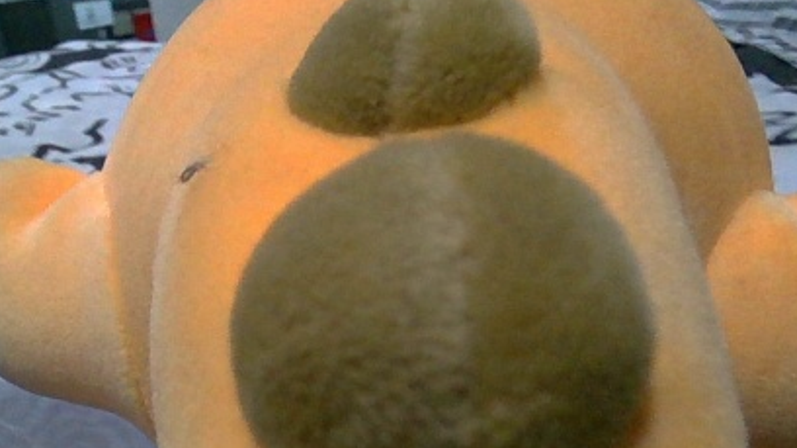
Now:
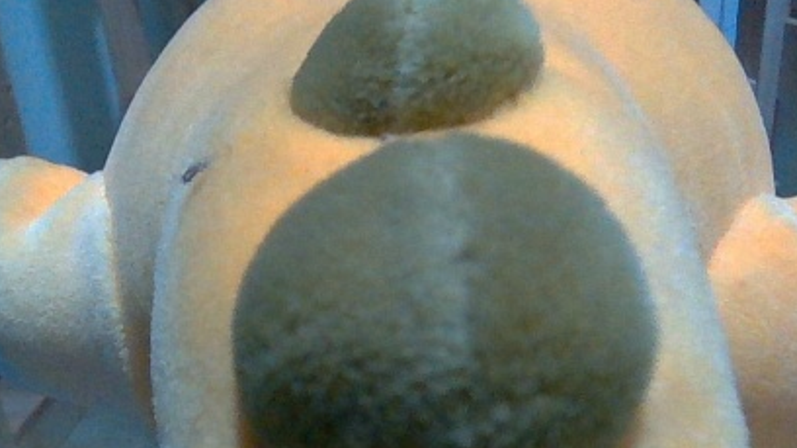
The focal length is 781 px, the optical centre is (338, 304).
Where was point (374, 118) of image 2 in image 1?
moved
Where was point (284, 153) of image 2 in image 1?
moved
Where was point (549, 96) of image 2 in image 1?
moved
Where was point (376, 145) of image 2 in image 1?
moved
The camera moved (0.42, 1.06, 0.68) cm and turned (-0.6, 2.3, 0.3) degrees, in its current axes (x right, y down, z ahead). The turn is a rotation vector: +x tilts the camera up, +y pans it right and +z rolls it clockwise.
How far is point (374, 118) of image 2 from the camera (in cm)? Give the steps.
Match in image 1: it moved, so can't triangulate
Depth ≈ 6.0 cm
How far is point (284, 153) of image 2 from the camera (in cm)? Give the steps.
Match in image 1: it moved, so can't triangulate
Depth ≈ 6.5 cm
